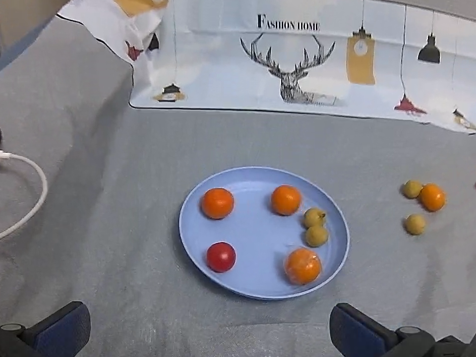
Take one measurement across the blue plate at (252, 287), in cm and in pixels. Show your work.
Physical size ≈ 19.9 cm
Opposite edges: (180, 209), (347, 257)
Apparent size = √((347 - 180)² + (257 - 209)²) = 174 px
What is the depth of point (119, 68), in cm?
52.2
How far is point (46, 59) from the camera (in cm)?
41.7
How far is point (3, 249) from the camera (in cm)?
26.6
